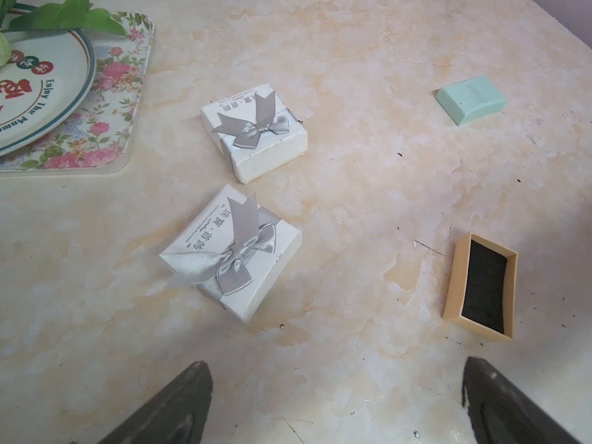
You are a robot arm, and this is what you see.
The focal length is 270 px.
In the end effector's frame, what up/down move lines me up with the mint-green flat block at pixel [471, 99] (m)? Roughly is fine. 0.07 meters up.
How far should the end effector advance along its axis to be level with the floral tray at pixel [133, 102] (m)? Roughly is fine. 0.24 meters.
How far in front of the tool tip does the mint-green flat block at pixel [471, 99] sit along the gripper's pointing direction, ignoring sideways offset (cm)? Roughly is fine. 31 centimeters.
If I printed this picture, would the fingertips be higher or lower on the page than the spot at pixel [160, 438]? Higher.
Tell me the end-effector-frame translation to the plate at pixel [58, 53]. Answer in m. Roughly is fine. 0.29 meters left / 0.11 meters up / 0.26 meters forward.
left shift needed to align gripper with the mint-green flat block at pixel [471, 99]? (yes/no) No.
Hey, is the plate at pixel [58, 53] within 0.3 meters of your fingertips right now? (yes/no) No.
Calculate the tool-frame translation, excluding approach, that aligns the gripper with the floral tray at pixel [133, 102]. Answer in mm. 212 millimeters left / 71 millimeters up.
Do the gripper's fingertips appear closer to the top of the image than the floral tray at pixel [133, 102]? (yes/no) No.
